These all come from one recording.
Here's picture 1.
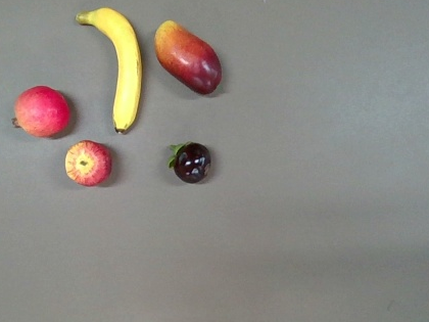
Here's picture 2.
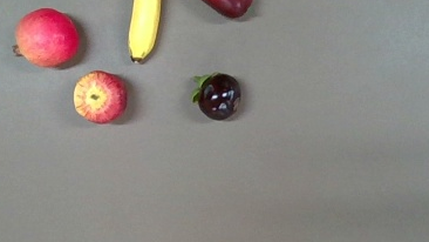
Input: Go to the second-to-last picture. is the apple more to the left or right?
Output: left
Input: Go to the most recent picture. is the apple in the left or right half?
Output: left
